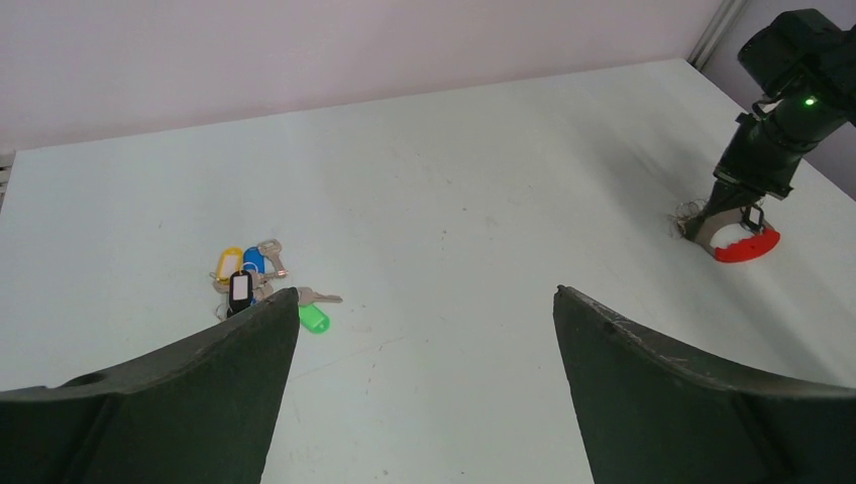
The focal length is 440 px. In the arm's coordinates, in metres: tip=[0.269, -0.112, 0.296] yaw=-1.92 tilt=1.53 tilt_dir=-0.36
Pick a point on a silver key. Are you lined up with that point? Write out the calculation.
Silver key: pixel (310, 296)
Going straight down, the gripper lands at: (401, 465)
Offset right in the picture ≈ -0.102 m
Offset up in the picture ≈ 0.161 m
Picture right, in the arm's axes = (cos(yaw), sin(yaw)) = (cos(-1.92), sin(-1.92)) = (-0.342, -0.940)
Picture up, in the arm's axes = (-sin(yaw), cos(yaw)) = (0.940, -0.342)
Move = offset right × picture right + offset up × picture up = -0.102 × (-0.342, -0.940) + 0.161 × (0.940, -0.342) = (0.186, 0.041) m
Goal = tip + move = (0.269, -0.112) + (0.186, 0.041) = (0.455, -0.071) m
Distance to move = √(0.186² + 0.041²) = 0.190 m
Lined up (within 0.02 m)? 0.190 ≥ 0.02, so no
